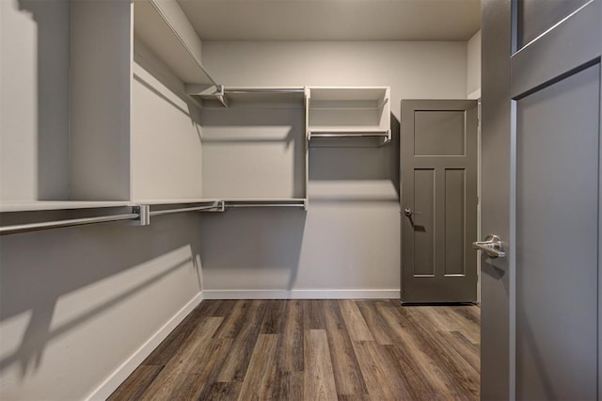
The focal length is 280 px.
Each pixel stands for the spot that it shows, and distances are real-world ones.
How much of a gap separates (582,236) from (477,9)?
2.60 meters

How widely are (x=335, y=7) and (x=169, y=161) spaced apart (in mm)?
1858

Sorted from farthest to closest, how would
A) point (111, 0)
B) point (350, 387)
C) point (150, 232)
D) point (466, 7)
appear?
point (466, 7), point (150, 232), point (350, 387), point (111, 0)

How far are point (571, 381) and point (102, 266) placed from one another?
1.83 m

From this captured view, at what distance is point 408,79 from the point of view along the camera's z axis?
111 inches

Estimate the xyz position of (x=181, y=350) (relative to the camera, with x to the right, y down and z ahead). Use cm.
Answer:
(-83, 104, 191)

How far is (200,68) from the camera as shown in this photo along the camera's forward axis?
2.09m

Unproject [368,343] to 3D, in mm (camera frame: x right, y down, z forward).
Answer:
(487, 1031, 2004)

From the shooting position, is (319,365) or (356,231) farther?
(356,231)

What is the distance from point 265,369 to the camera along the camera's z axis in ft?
5.60

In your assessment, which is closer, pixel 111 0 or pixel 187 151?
pixel 111 0

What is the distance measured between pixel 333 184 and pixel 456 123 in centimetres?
130

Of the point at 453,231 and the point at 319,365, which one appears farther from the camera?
the point at 453,231

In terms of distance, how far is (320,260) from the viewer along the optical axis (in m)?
2.85

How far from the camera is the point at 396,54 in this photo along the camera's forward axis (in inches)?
111

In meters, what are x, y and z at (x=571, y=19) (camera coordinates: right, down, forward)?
(0.60, -0.40, 0.61)

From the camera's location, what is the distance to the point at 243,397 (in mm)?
1484

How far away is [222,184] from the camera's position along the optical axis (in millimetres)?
2826

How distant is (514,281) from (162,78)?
232cm

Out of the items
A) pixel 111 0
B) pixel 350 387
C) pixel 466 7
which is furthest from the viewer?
pixel 466 7

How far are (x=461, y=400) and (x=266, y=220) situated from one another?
79.5 inches

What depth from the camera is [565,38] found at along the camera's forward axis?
624mm

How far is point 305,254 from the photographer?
2.86 meters
